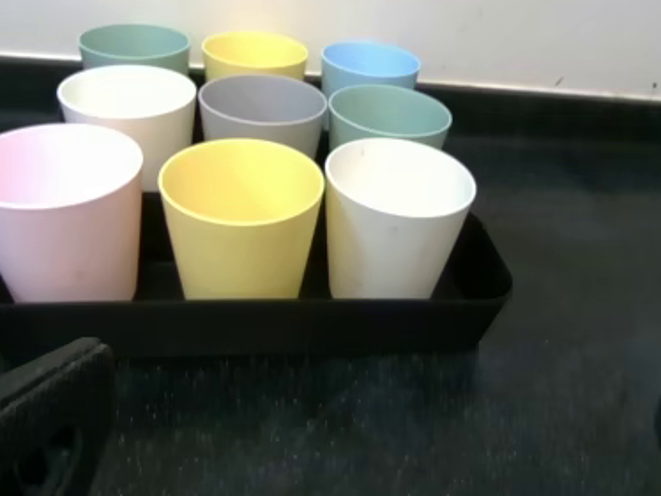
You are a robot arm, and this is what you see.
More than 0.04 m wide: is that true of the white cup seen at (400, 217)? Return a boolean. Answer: true
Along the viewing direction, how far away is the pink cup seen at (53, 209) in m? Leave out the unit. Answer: 0.225
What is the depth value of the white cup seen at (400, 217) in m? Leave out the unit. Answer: 0.251
